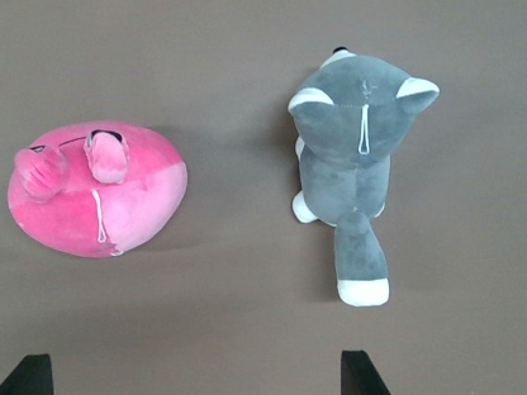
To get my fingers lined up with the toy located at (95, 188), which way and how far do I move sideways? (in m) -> 0.111 metres left, roughly.
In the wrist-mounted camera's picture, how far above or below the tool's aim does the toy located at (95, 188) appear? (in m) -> Estimate: 0.021 metres up.
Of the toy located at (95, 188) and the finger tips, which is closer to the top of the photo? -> The toy located at (95, 188) is closer to the top edge than the finger tips.
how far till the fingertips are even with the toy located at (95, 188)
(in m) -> Still 0.298 metres.
